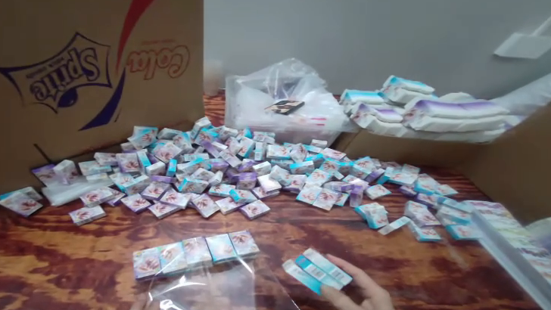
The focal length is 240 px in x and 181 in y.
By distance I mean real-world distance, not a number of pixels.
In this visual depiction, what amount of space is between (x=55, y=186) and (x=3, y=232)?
14.9cm

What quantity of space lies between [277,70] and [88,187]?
744mm

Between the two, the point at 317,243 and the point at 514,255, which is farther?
the point at 514,255

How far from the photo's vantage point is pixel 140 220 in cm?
43.6

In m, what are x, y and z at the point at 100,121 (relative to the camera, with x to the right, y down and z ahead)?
(-0.363, -0.096, 0.460)

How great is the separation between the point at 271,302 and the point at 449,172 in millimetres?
766

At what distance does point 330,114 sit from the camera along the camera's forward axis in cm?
70.6

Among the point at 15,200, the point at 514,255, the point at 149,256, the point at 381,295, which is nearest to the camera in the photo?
the point at 381,295

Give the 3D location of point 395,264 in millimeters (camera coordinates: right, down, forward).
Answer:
(242, 296, 487)

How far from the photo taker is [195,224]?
45.9 cm

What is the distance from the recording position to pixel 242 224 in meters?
0.483

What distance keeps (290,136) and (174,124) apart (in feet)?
1.060

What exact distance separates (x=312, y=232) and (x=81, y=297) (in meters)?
0.458

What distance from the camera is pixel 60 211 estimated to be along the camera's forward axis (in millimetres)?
416

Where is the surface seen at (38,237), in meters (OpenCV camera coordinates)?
(-0.458, 0.205, 0.351)

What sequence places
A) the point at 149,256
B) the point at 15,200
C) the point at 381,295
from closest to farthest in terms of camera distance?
the point at 381,295 < the point at 149,256 < the point at 15,200

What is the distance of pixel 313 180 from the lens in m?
0.615

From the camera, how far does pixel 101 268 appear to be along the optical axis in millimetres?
327

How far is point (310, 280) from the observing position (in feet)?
0.934

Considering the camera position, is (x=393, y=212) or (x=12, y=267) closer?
(x=12, y=267)

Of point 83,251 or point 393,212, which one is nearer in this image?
point 83,251

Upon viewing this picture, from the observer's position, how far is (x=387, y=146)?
0.832 m

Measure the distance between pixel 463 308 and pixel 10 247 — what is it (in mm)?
853
